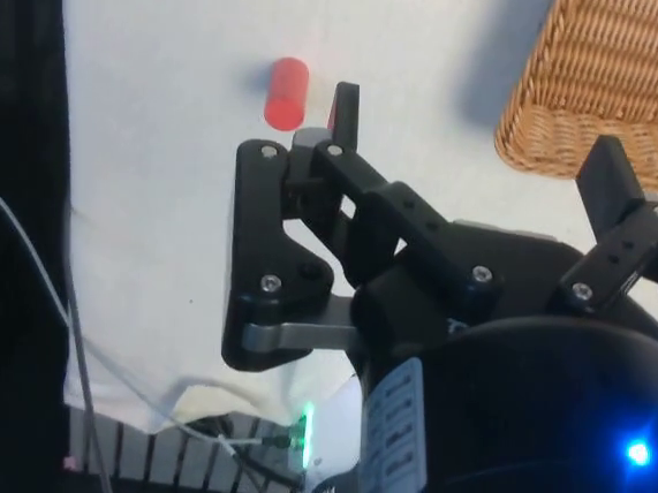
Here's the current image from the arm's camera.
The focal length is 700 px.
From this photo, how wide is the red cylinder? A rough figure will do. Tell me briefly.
Roughly 0.03 m.

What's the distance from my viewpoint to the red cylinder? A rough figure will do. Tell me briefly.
0.52 m, roughly.

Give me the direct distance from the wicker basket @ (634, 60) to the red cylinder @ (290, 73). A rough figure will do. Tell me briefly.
About 0.26 m, straight-line.

